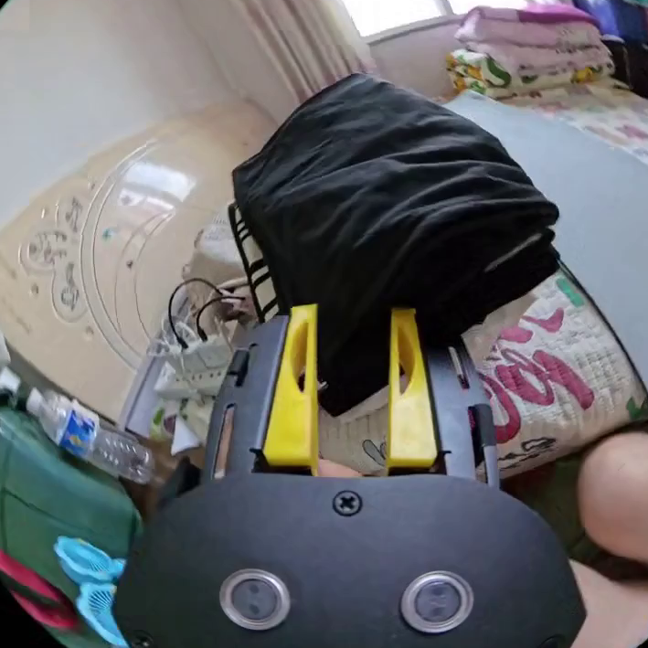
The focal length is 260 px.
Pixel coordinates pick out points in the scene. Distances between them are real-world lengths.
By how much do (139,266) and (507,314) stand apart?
3.441 ft

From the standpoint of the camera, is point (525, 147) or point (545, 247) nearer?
point (545, 247)

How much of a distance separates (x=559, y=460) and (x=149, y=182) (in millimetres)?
1509

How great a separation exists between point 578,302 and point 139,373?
3.508 ft

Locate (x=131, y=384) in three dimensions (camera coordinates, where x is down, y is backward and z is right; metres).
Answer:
(0.197, -0.676, -0.604)

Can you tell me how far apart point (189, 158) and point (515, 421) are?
5.066 feet

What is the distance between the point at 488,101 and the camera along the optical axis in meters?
0.88

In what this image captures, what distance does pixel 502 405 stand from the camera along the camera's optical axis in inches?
10.48

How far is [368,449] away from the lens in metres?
0.33

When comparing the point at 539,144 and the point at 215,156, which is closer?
the point at 539,144

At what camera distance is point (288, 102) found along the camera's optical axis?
1560 mm

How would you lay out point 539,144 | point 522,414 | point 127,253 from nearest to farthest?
1. point 522,414
2. point 539,144
3. point 127,253

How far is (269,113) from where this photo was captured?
5.459ft

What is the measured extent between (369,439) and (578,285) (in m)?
0.41

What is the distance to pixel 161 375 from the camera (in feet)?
2.02

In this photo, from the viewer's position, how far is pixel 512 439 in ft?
0.82

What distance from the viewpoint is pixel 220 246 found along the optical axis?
2.303 ft

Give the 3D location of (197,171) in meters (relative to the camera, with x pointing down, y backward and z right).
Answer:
(-0.740, -1.070, -0.655)

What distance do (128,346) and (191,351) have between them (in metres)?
0.39

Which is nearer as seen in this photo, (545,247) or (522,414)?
(545,247)

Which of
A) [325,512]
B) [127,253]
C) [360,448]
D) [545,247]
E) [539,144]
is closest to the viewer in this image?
[325,512]

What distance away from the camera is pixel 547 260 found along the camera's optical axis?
16.5 cm

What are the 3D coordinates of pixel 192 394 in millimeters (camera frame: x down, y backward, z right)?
(165, -549, -305)
